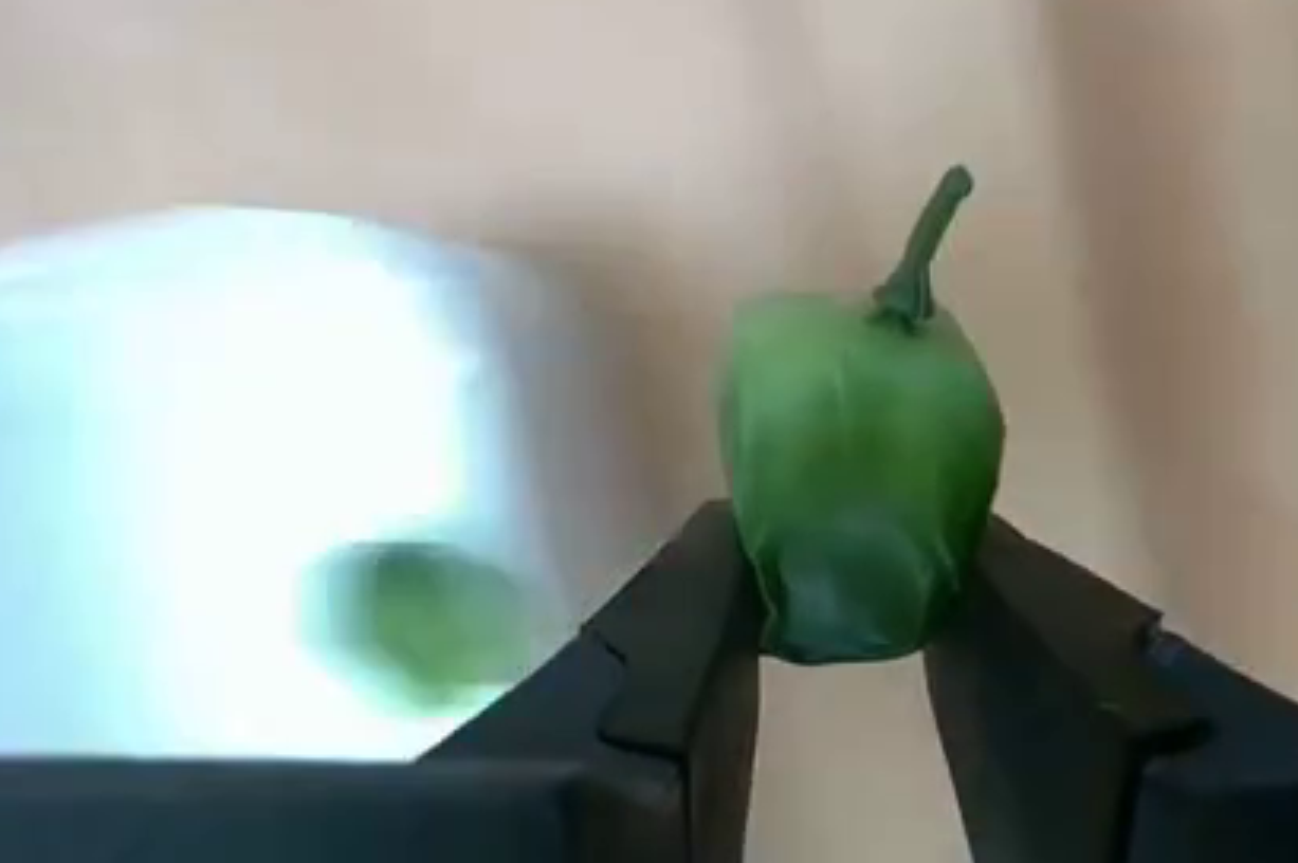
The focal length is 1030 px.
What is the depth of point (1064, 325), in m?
0.185
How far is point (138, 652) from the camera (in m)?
0.217
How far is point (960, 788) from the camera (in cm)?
9.1
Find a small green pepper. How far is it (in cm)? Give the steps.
Pixel: (864, 433)
Edges: (722, 441), (998, 402)
Apparent size = √((998 - 722)² + (441 - 402)²) = 279 px
Real size ≈ 2.5 cm
Distance = focal length × real size / apparent size = 1030 × 2.5 / 279 = 9.2 cm
